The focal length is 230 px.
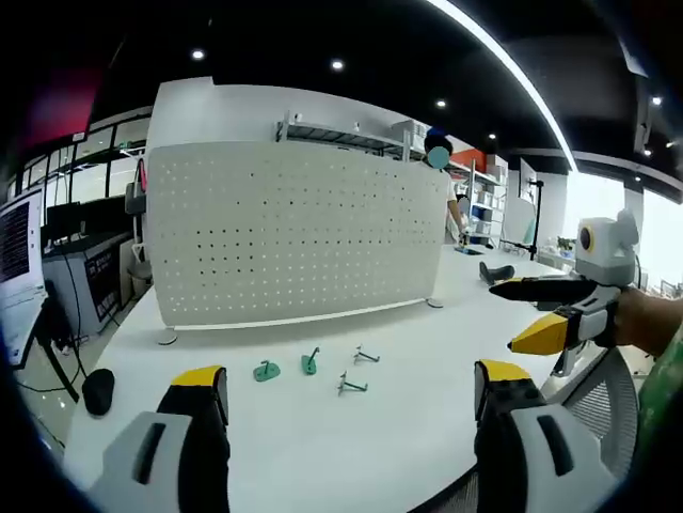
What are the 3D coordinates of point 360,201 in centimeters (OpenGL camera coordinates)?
(2.8, 12.8, -46.8)

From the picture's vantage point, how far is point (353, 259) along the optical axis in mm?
500

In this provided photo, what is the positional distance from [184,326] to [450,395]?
0.529m

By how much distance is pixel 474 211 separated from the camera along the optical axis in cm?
372.7

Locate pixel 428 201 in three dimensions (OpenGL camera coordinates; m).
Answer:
(0.212, 0.157, -0.547)

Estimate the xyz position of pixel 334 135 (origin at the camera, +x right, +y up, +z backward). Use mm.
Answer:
(-147, 1480, -2348)

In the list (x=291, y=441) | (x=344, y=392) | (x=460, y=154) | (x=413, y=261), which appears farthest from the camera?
(x=460, y=154)

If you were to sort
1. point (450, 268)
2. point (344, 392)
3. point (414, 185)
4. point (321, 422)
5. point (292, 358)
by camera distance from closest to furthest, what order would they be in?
point (321, 422) < point (344, 392) < point (292, 358) < point (414, 185) < point (450, 268)

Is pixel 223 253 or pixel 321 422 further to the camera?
pixel 223 253

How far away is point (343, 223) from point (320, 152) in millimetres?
155

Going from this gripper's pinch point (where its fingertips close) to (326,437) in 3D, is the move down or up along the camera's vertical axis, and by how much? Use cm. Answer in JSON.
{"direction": "down", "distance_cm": 16.6}

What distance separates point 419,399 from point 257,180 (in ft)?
1.500

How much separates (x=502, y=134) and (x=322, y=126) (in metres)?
3.745

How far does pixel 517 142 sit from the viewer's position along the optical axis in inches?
132.05

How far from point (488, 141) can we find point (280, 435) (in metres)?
5.465

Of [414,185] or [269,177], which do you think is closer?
[269,177]

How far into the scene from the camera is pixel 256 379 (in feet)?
0.967

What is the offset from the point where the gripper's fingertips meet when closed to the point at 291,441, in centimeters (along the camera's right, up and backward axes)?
(-6.4, -16.6, -7.7)

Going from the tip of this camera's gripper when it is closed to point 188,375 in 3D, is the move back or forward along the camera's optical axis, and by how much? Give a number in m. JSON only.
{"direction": "back", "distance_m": 0.047}

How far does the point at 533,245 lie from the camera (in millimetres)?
1554

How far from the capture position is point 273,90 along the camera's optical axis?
2168mm

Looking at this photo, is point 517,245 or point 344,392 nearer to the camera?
point 344,392

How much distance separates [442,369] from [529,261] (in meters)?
1.720

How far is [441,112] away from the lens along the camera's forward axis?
301.8 cm

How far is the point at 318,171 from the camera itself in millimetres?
414

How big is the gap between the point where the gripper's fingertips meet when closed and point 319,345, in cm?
31.1

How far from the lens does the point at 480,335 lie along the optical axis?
45.2 centimetres
